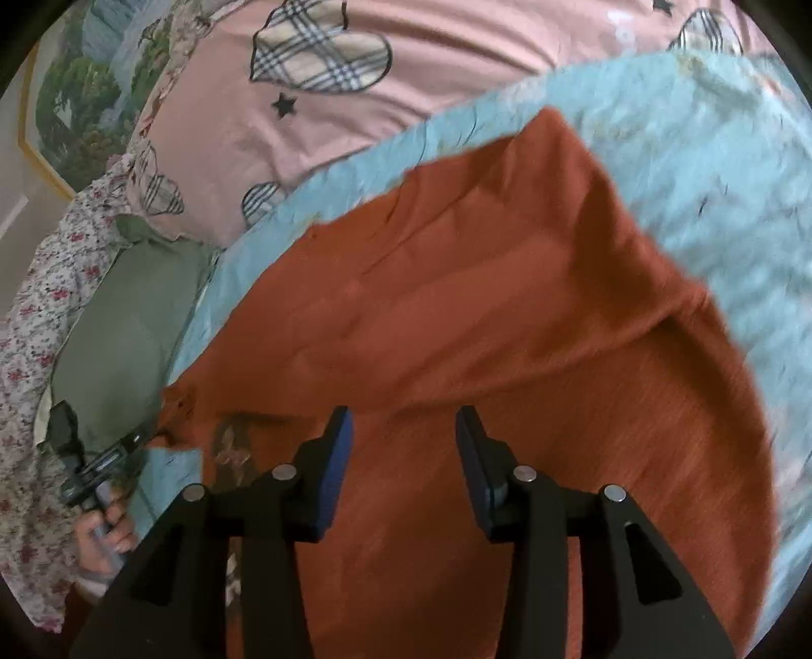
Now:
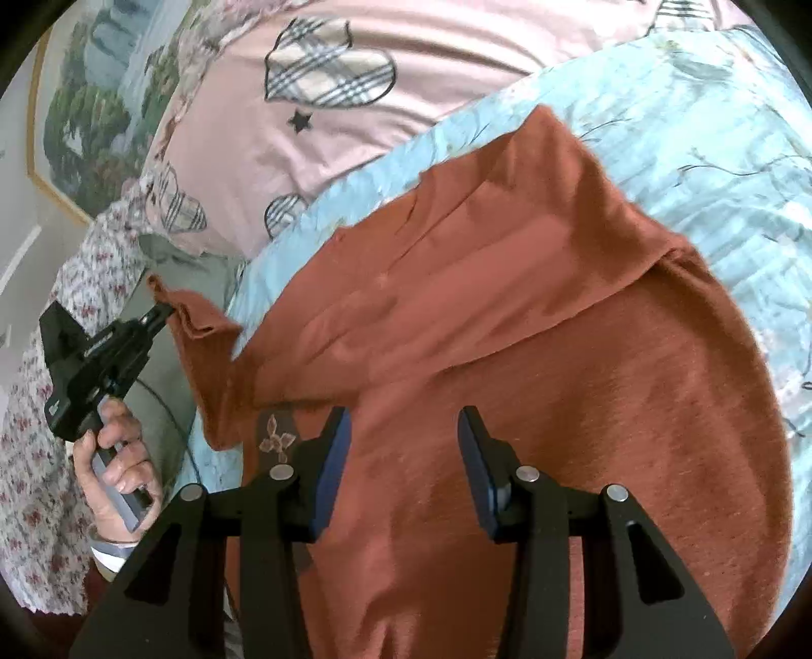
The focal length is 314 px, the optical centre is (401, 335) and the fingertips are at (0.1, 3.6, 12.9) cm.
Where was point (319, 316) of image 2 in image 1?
[286, 320]
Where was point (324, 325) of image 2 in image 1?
[290, 331]
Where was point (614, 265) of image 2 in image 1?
[621, 308]
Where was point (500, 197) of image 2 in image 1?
[491, 208]
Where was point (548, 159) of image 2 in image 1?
[551, 170]
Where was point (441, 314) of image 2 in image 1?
[412, 340]
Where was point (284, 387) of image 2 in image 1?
[245, 395]
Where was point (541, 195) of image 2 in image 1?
[539, 211]
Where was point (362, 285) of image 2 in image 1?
[331, 291]
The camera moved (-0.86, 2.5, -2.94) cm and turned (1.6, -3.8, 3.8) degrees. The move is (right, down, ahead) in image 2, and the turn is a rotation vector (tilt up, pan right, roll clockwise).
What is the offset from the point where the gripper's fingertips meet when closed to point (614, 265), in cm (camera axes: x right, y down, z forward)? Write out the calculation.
In image 1: (621, 308)
Lens distortion: too large to triangulate
Depth ≈ 15.6 cm
Right of the camera ≈ 13.0 cm
Down from the camera ≈ -4.2 cm
Offset = (right, down, depth) − fingertips = (13.0, -4.2, 15.6) − (0.1, 3.6, 12.9) = (12.9, -7.8, 2.7) cm
Between the fingers? no
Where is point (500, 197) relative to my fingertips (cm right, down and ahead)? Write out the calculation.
In image 1: (491, 208)
Lens distortion: too large to triangulate
Depth ≈ 25.6 cm
Right of the camera ≈ 8.9 cm
Down from the camera ≈ -12.5 cm
Offset = (right, down, depth) − fingertips = (8.9, -12.5, 25.6) − (0.1, 3.6, 12.9) = (8.8, -16.1, 12.7) cm
Between the fingers? no
